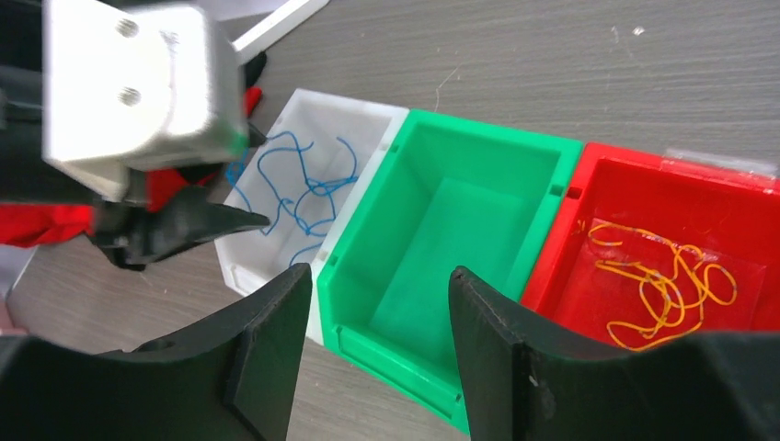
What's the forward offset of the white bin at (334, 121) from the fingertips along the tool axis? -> around 21.2 centimetres
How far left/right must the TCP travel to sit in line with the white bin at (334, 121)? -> 4.1 centimetres left
